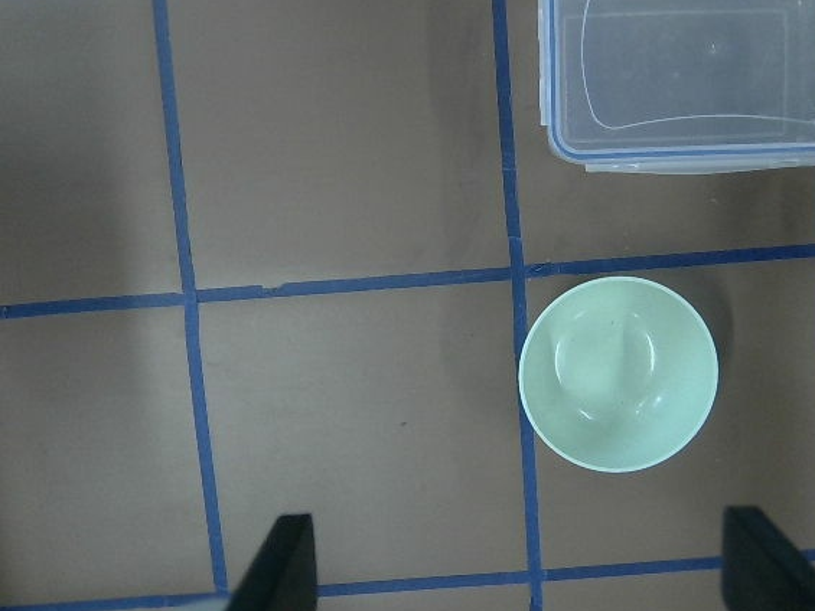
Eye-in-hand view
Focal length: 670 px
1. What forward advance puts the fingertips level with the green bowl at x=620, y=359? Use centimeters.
Something like 33.6 cm.
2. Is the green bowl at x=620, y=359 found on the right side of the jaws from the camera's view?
Yes.
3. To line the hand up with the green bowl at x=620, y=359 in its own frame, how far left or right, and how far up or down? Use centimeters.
Move the gripper 10.1 cm to the right and 3.2 cm down.
